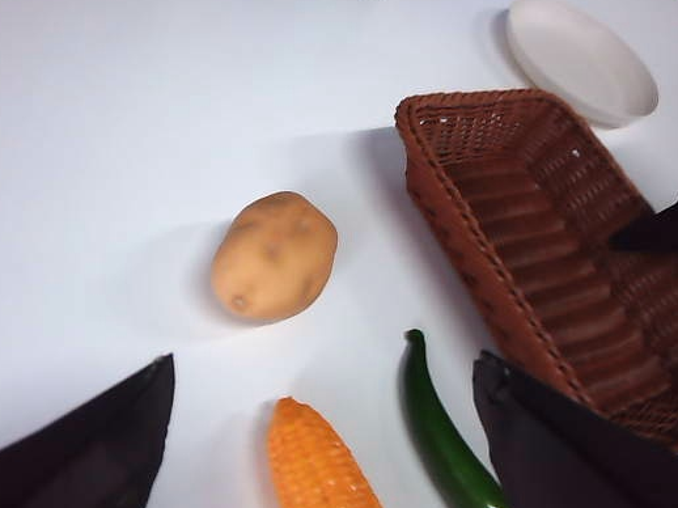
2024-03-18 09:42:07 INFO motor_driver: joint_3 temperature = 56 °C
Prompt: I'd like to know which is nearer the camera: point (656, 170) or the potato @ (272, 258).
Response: the potato @ (272, 258)

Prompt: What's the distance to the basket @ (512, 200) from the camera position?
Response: 49.7 cm

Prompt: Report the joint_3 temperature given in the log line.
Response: The joint_3 temperature is 56 °C.

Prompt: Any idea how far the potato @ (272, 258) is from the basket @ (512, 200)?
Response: 25.7 cm

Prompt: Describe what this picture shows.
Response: A potato, an orange ear of corn and a long green vegetable lie on a white surface beside a brown woven basket and a white dish, with dark gripper fingers at the edges.

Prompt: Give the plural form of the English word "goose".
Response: The plural of "goose" is "geese".

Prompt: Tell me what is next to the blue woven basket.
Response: The woven basket is brown, not blue, and a long green vegetable lies next to it.

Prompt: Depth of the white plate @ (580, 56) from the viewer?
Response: 72.1 cm

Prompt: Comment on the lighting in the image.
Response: Bright, with soft shadows

